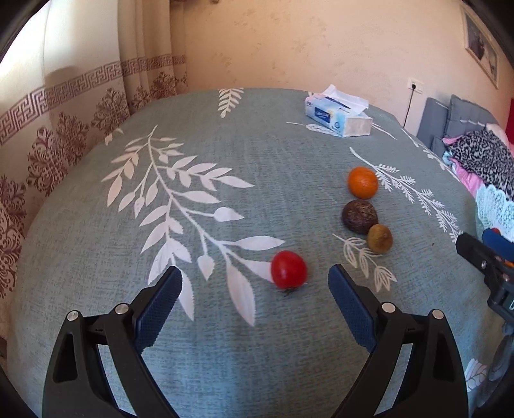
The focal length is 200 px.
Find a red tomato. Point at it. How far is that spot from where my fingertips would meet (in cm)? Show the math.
Where the fingertips would meet: at (254, 264), depth ~ 13.1 cm
Red tomato: at (288, 266), depth ~ 13.1 cm
Forward = object depth - fingertip depth = 13.1 - 13.1 = 0.0 cm
Right of the fingertips ~ 2.3 cm
Down from the fingertips ~ 0.2 cm
Distance = sqrt(forward**2 + right**2 + down**2) = sqrt(0.0**2 + 2.3**2 + 0.2**2) = 2.3 cm
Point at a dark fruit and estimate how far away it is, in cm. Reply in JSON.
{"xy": [359, 215], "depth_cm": 17.2}
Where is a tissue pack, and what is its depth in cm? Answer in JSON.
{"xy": [327, 111], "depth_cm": 33.1}
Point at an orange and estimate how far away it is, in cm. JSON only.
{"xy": [363, 182], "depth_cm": 20.0}
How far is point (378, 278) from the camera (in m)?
0.144
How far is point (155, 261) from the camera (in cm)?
15.2
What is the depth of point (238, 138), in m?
0.300
